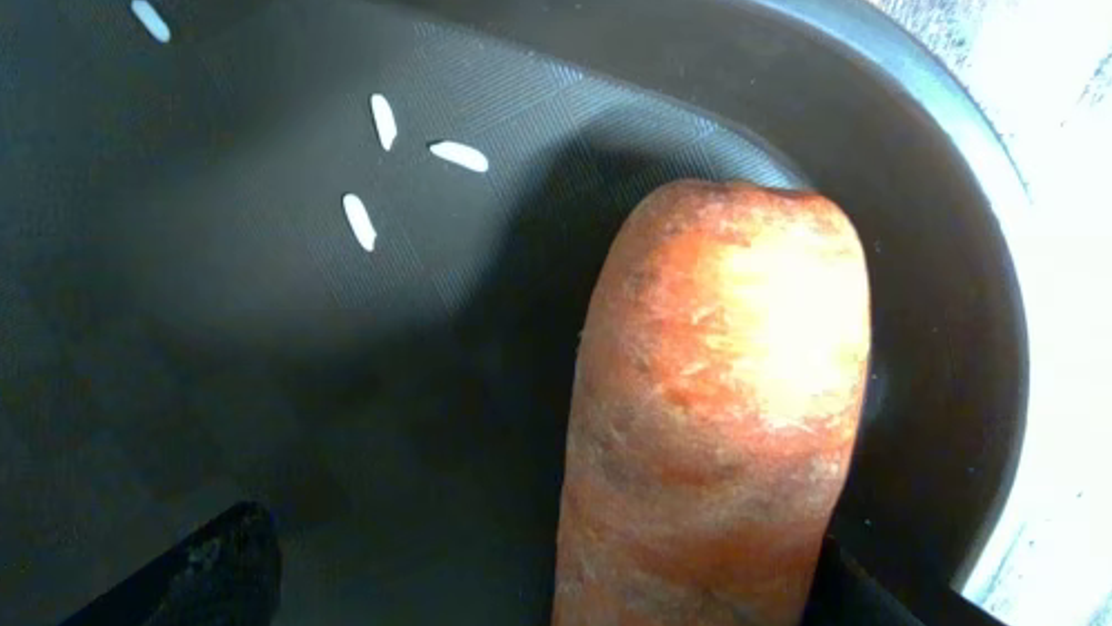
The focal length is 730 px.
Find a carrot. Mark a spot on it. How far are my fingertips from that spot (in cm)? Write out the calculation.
Where the fingertips would meet: pixel (516, 538), depth ≈ 9.5 cm
Carrot: pixel (720, 384), depth ≈ 6.8 cm
Forward = object depth - fingertip depth = 6.8 - 9.5 = -2.7 cm
Right of the fingertips ≈ 2.0 cm
Down from the fingertips ≈ -2.4 cm
Distance = √(forward² + right² + down²) = √((-2.7)² + 2.0² + (-2.4)²) = 4.1 cm
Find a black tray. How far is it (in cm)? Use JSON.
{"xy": [81, 246], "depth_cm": 9.4}
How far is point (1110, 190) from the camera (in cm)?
8.6
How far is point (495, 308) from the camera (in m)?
0.092
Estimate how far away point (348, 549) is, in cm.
10.1
